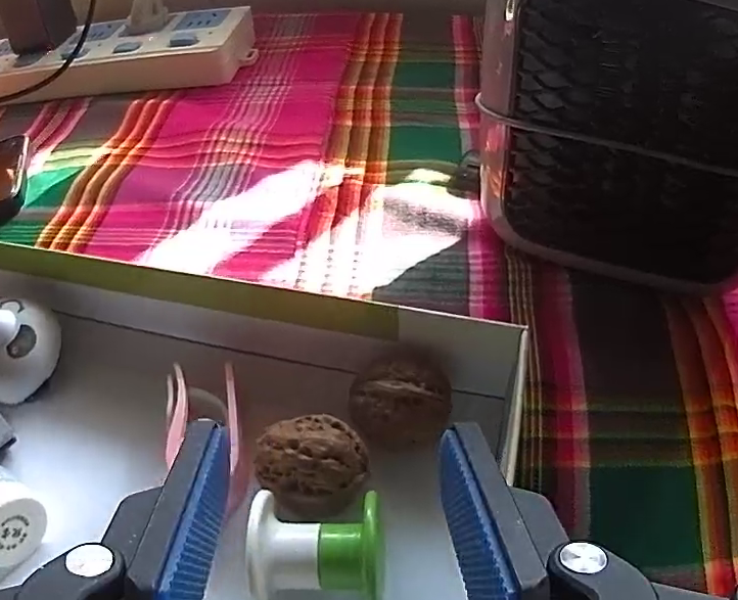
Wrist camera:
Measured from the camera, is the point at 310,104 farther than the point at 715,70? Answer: yes
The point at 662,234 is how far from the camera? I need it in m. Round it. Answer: 0.20 meters
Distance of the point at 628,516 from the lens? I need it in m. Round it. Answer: 0.17 meters
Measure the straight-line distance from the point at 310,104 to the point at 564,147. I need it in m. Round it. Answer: 0.18 meters
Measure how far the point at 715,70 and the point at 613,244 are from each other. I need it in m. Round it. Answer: 0.07 meters
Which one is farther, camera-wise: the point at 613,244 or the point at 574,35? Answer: the point at 613,244
